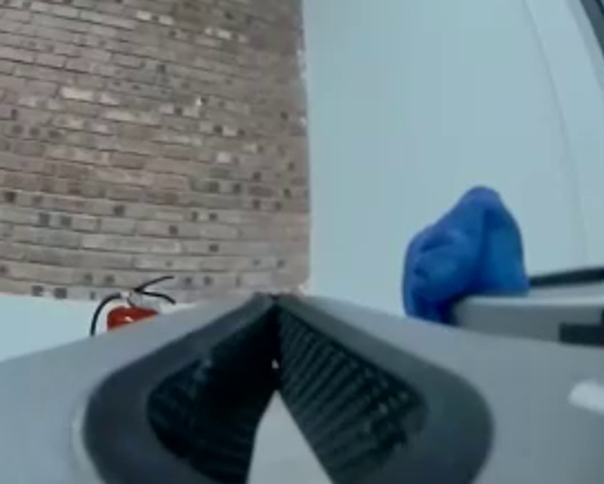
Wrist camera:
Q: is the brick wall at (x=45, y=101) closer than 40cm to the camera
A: Nope.
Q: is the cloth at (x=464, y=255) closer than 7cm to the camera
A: Nope.
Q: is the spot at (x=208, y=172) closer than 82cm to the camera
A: Nope.
